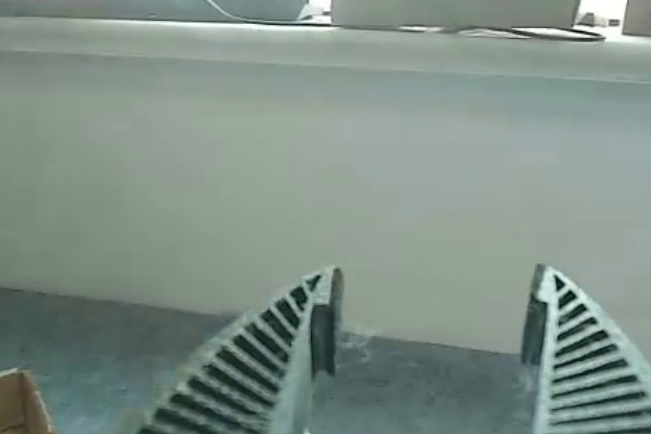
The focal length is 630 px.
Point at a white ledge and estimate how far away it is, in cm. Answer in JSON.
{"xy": [625, 58], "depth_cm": 42.9}
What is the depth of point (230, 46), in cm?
49.0
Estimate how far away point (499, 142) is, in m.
0.494
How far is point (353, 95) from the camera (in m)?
0.511
